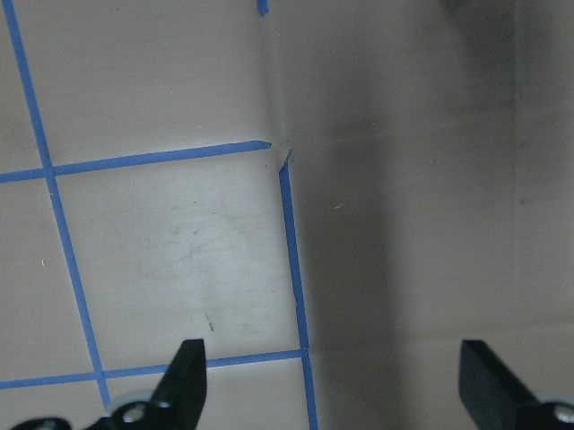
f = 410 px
how far away is the spot at pixel (289, 59) from the camera in this shot
(Unit: cm)
Answer:
40.6 cm
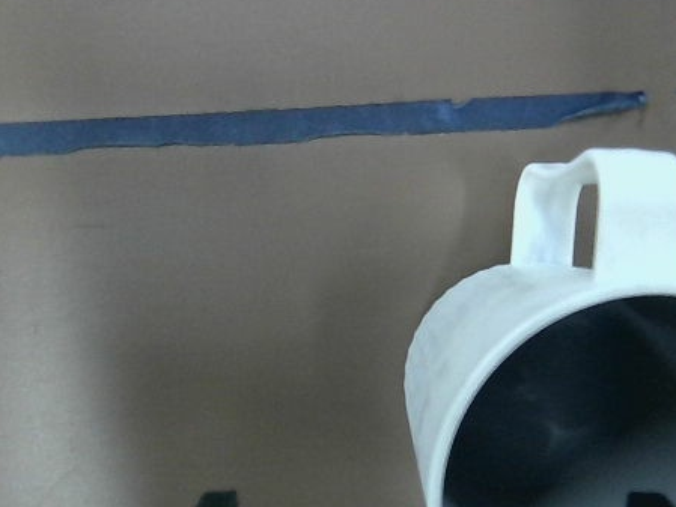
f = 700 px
how far away is the spot at pixel (667, 127) from the camera in this shot
(Unit: cm)
Answer:
21.2 cm
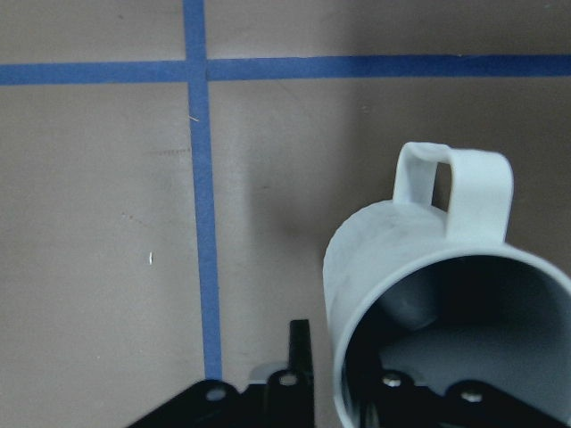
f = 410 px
how far away is the spot at pixel (478, 340) from the camera in this shot
(Unit: cm)
Answer:
18.6 cm
